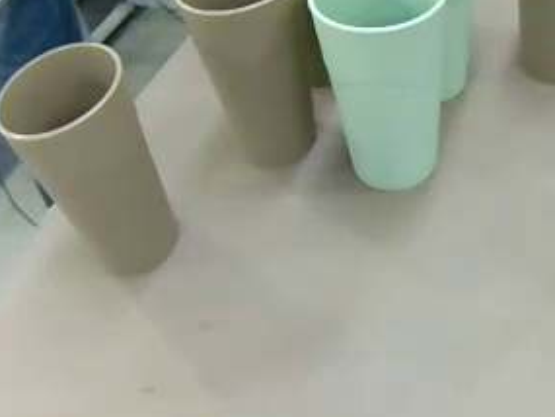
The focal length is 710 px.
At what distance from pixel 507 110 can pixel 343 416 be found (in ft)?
0.970

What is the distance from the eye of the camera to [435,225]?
0.506 m

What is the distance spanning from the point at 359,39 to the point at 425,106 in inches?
3.19

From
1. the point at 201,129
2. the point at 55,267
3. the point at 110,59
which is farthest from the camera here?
the point at 201,129

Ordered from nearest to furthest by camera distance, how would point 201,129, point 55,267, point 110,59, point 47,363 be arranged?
point 110,59 → point 47,363 → point 55,267 → point 201,129

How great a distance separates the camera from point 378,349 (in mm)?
451

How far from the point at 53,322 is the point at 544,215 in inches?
14.78

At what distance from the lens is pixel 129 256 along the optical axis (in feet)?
1.675

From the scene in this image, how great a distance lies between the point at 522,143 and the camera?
54.0 centimetres

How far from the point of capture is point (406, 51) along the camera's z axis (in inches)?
16.48

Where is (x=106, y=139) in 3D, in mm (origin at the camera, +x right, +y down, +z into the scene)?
(-106, -43, 426)

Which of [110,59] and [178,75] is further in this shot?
[178,75]

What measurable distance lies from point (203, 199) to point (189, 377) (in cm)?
15.5

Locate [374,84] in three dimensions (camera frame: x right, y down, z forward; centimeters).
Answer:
(6.1, -7.9, 44.4)

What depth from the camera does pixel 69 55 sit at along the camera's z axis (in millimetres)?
455

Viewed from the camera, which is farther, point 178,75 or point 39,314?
point 178,75

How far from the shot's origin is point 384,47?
1.361ft

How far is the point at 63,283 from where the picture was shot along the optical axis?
536 millimetres

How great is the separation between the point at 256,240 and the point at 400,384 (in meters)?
0.159

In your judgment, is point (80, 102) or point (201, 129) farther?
point (201, 129)

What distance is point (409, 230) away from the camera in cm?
50.7

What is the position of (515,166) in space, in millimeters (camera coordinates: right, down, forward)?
(184, -34, 527)

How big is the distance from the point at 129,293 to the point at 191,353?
0.249 ft
